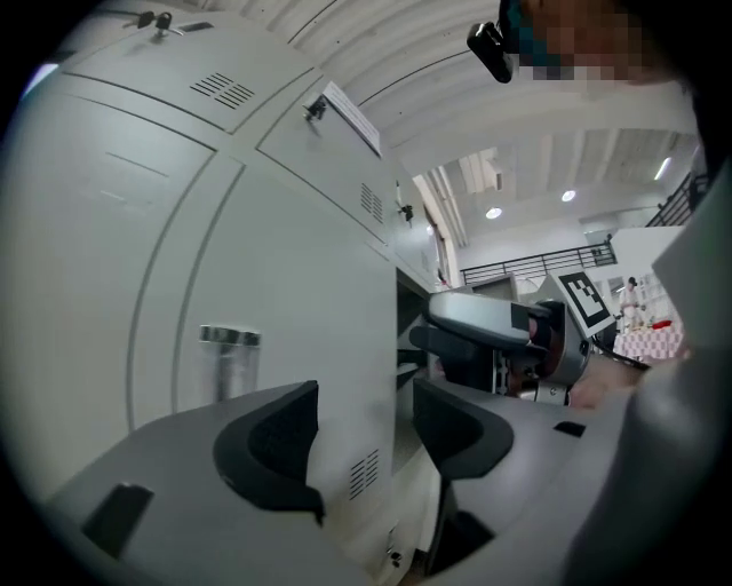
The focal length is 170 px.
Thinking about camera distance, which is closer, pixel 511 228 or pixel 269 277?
pixel 269 277

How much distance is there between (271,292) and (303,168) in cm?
16.2

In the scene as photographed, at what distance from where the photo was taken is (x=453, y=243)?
5.630 meters

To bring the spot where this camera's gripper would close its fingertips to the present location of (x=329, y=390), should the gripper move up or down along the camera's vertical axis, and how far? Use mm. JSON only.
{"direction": "down", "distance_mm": 47}

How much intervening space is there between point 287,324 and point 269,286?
3.6 centimetres

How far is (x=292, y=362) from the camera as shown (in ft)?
0.459

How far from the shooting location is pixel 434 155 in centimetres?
114.0

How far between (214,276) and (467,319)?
17.9 cm

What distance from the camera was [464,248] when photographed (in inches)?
231.10

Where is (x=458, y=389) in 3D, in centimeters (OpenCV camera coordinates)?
(4.3, 4.4, 7.0)

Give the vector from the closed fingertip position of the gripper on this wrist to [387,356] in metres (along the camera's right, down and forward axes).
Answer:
(0.027, 0.044, 0.154)

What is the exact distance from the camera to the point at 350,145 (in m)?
0.280

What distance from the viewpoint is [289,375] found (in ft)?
0.444

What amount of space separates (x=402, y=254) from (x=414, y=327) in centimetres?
22.4

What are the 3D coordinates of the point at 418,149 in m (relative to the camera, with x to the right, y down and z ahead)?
(0.437, -1.212, 1.154)

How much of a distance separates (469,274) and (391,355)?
666.3 cm

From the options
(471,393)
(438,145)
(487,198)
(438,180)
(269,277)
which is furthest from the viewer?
(487,198)

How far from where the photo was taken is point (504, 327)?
96 millimetres

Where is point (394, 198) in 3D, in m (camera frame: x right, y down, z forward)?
(0.073, -0.246, 0.405)

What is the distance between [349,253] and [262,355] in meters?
0.160

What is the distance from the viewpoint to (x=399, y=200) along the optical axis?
434 millimetres

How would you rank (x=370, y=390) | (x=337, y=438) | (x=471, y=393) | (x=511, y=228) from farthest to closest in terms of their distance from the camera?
1. (x=511, y=228)
2. (x=370, y=390)
3. (x=337, y=438)
4. (x=471, y=393)

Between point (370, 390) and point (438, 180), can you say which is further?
point (438, 180)

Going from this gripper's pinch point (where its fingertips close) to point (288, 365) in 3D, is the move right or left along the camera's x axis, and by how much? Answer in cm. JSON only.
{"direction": "left", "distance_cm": 7.4}

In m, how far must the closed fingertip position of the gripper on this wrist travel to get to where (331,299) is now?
0.104

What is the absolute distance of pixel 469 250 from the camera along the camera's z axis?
5.756m

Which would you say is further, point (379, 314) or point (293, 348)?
point (379, 314)
